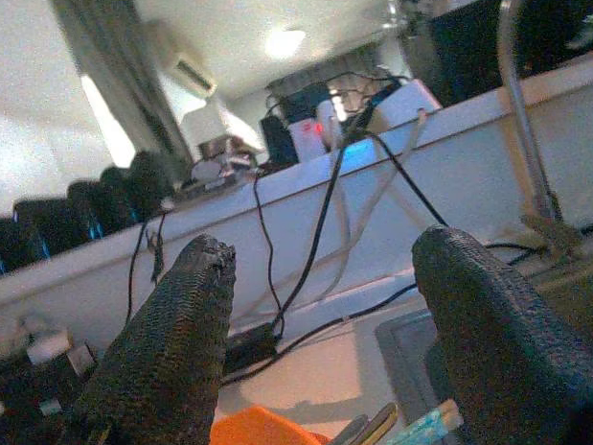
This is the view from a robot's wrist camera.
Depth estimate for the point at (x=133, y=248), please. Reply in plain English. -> Relative to the camera, the point at (x=133, y=248) sits at a depth of 57.6 cm.
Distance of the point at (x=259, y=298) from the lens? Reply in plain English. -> The estimated depth of the point at (x=259, y=298) from the camera is 57.4 cm.
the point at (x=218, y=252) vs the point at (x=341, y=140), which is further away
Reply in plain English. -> Ranking the point at (x=218, y=252) and the point at (x=341, y=140) by depth, the farther comes out as the point at (x=341, y=140).
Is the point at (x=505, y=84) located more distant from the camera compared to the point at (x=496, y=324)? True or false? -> True
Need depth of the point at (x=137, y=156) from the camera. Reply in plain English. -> The point at (x=137, y=156) is at a depth of 61.2 cm.
